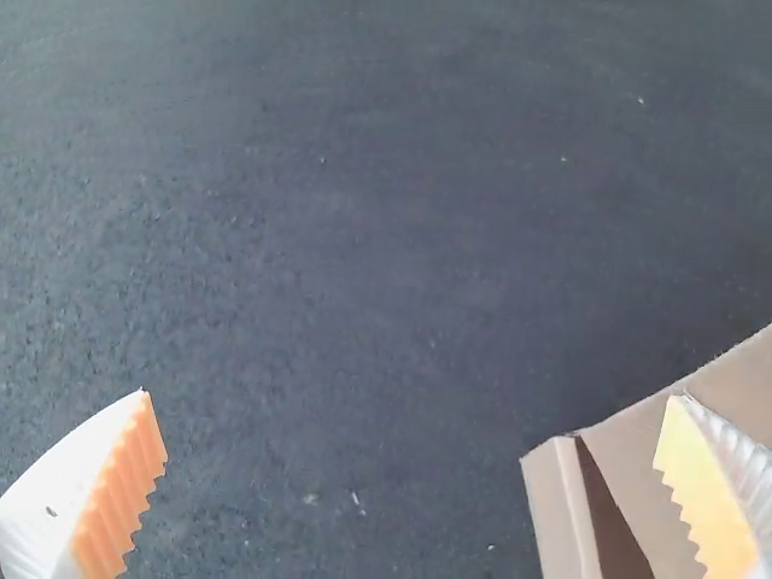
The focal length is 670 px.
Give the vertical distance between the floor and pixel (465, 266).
0.000 metres
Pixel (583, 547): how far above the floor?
0.088 metres
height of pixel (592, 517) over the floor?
0.089 metres
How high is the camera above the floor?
0.282 metres
